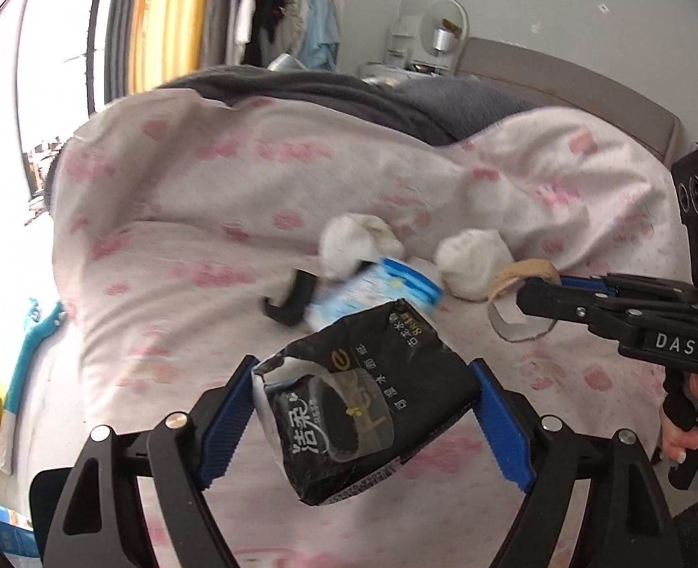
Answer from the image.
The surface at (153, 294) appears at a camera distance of 203 mm.
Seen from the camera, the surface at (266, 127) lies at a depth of 286 mm.
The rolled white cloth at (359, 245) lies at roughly 226 mm from the camera.
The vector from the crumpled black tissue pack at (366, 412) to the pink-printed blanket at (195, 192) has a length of 273 mm.
